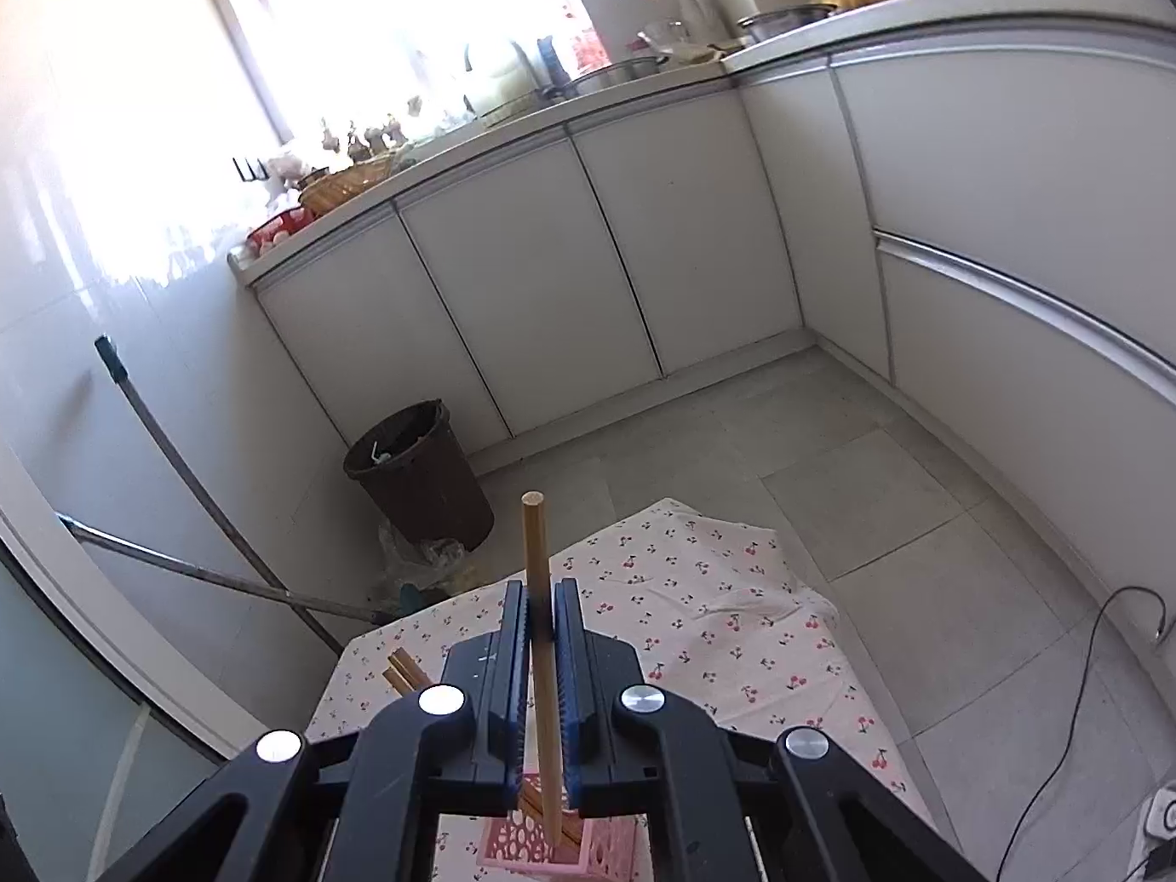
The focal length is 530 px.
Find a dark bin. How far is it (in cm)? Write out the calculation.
Location: (425, 489)
Opposite edges: (377, 505), (469, 465)
Span in pixels = √((469 - 377)² + (505 - 465)²) = 100 px
Physical span ≈ 21.3 cm
Depth = focal length × physical span / span in pixels = 530 × 21.3 / 100 = 112.9 cm
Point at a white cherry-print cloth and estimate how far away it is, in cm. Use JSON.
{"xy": [723, 627], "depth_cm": 44.9}
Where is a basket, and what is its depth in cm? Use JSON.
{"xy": [345, 186], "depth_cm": 102.7}
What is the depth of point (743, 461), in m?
1.017
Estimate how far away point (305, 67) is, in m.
1.241
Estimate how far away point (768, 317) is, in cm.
116.9
